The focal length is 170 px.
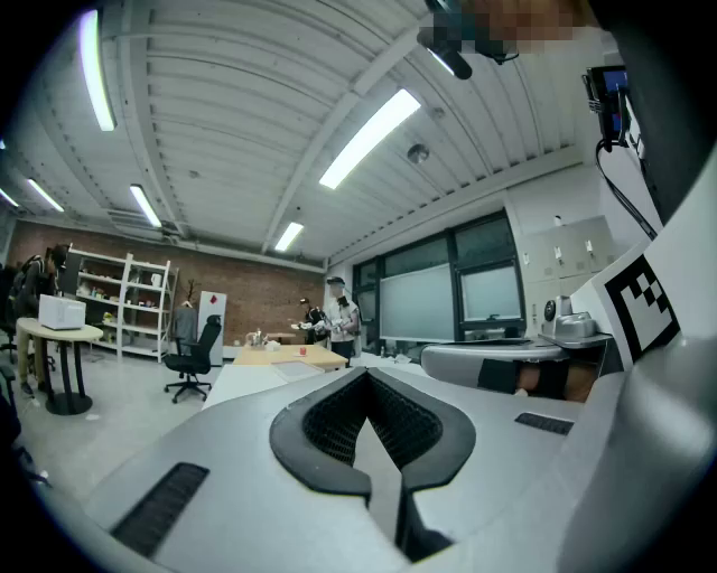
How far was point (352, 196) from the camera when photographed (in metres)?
2.307

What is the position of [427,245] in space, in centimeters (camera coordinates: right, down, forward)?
(114.9, -70.0, 292.7)

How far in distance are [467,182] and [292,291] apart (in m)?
4.452

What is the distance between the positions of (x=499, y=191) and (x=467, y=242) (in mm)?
891

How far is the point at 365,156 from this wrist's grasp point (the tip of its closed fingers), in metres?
1.682

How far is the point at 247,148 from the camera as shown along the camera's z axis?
133.3 cm

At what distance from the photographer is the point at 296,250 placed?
13.967 feet

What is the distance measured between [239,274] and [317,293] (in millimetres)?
2160

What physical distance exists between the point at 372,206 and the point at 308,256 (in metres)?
2.838

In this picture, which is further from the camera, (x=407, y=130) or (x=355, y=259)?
(x=355, y=259)

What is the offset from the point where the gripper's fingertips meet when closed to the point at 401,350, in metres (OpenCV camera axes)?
(0.693, 1.191, 2.886)

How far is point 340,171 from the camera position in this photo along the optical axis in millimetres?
1472

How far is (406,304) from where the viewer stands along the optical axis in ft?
10.046

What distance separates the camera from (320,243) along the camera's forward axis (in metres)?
3.878

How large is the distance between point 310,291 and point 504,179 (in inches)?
188.29

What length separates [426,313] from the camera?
8.908ft

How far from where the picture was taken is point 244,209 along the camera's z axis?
241.3cm

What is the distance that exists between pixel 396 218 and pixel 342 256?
1.840 meters

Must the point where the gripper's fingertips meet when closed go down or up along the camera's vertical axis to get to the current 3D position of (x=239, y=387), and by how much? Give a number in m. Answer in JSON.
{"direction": "down", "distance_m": 0.477}

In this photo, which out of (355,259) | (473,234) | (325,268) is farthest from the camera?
(325,268)

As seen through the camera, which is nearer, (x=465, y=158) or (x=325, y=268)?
(x=465, y=158)

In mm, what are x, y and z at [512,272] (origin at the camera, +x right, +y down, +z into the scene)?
(1912, -151, 1772)

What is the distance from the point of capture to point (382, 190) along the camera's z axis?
218.6 centimetres

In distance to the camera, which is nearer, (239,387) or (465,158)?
(239,387)

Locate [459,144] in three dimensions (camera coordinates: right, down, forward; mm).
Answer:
(999, -1457, 1328)

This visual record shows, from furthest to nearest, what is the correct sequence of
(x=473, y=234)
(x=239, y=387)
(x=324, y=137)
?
(x=473, y=234) → (x=324, y=137) → (x=239, y=387)

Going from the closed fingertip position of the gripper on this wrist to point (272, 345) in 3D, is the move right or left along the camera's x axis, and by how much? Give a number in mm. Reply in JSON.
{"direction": "left", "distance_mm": 1014}
